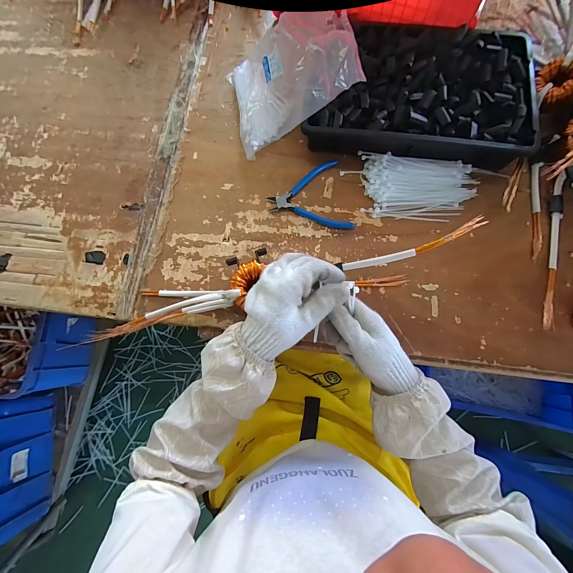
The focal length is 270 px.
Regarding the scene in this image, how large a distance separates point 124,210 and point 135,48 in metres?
0.380

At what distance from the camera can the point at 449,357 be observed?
0.405 m

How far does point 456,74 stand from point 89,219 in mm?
683

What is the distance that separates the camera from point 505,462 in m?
0.862

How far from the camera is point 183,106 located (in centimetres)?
52.3

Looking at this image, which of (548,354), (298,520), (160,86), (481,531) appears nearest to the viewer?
(298,520)

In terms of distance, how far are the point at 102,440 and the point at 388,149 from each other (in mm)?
1371

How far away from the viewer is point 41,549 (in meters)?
0.920

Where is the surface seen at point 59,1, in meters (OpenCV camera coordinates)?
(-0.522, -0.654, 0.621)

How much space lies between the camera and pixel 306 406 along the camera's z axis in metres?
0.431

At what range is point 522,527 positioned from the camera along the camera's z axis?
0.282 metres

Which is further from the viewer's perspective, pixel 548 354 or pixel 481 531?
pixel 548 354

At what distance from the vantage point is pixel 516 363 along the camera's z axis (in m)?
0.394

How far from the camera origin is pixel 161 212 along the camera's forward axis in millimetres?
469

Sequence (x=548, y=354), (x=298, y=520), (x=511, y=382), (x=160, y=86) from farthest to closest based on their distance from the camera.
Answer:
1. (x=511, y=382)
2. (x=160, y=86)
3. (x=548, y=354)
4. (x=298, y=520)

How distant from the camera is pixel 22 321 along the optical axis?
78.5 cm

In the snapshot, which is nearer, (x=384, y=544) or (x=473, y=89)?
(x=384, y=544)

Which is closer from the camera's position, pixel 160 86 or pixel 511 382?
pixel 160 86

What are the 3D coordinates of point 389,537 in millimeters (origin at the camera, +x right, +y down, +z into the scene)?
(82, 201, 216)

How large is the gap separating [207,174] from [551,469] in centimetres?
133.4

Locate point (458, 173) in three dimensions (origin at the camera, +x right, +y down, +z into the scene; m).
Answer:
(0.290, -0.192, 0.457)

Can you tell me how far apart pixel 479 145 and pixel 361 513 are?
0.516m

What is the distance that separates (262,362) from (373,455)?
0.878 feet
